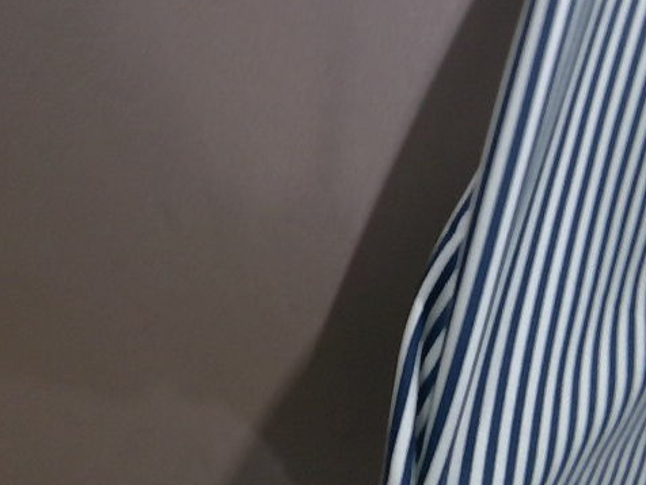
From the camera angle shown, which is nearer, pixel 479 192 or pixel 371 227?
pixel 479 192

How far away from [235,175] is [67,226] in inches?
1.92

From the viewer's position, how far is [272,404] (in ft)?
0.625

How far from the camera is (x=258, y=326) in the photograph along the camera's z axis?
18.8cm

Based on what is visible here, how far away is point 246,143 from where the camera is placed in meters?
0.183

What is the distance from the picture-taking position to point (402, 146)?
18.9 cm

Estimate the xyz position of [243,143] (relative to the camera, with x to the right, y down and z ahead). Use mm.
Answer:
(-23, -29, 183)

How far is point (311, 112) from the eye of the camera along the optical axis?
18.5cm

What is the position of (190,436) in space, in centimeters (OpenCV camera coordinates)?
(-3.9, 5.7, 18.8)

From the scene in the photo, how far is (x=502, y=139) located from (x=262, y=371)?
0.314 feet

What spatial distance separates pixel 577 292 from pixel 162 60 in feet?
0.442

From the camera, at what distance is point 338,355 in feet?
0.629

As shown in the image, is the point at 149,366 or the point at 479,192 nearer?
the point at 479,192

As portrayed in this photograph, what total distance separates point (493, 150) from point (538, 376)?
6.5cm

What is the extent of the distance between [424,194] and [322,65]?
49mm

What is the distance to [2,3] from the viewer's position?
172mm

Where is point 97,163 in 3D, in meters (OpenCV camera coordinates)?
(-0.063, -0.022, 0.179)

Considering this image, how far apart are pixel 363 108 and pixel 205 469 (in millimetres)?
117

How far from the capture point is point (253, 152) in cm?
18.4

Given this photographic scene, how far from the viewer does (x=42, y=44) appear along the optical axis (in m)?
0.175
